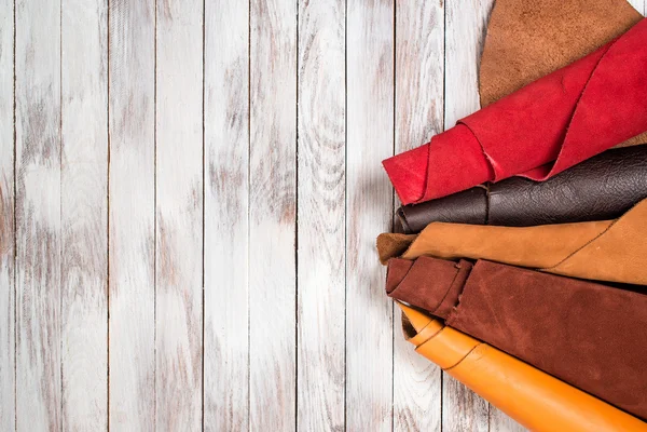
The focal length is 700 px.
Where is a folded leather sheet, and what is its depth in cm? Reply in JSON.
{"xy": [537, 245], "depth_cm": 93.2}
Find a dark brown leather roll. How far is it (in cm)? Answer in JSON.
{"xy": [539, 320], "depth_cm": 92.1}
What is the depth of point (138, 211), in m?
1.214
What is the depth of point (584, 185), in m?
0.954
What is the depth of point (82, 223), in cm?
123.3
